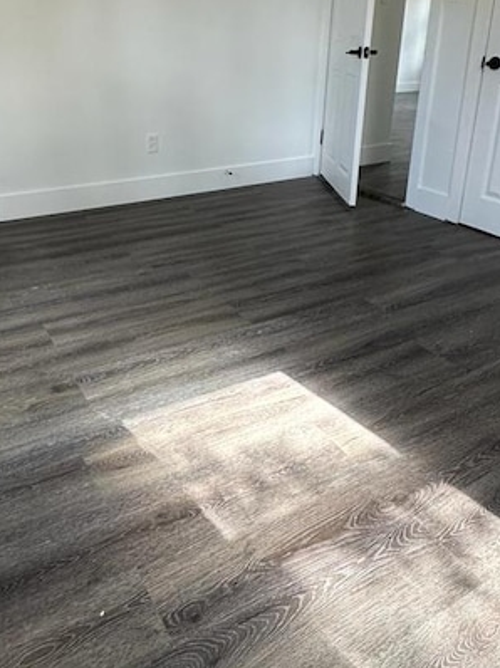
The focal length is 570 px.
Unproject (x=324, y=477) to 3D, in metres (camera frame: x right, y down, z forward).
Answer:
(0.19, 0.36, 1.70)

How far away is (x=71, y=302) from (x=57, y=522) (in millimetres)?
1155

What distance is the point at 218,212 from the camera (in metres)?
3.55

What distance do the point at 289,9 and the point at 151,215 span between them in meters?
1.81

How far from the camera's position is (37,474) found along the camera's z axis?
1.63m

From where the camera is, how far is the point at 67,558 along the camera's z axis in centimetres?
143

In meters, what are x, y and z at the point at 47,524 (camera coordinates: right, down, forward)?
(-0.51, 0.45, 1.50)

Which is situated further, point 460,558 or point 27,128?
point 27,128

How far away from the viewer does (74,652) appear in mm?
1260

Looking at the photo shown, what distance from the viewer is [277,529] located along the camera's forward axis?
1.55m

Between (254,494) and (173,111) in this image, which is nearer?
(254,494)

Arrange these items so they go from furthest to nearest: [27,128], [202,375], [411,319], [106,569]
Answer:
[27,128]
[411,319]
[202,375]
[106,569]

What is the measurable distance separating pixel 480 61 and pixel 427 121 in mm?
475

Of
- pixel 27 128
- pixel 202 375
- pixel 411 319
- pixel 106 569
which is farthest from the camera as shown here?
pixel 27 128

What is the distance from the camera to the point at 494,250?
3.15m

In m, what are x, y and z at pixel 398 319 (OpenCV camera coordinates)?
(0.61, -0.09, 2.47)

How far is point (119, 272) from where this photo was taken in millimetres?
2725

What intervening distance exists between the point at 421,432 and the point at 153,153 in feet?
8.30

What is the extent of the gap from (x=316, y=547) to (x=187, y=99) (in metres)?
2.94

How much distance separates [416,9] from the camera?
796 cm

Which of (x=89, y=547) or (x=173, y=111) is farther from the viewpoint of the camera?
(x=173, y=111)

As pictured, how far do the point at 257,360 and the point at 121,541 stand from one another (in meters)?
0.87

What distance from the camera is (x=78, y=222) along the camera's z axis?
3.27 m
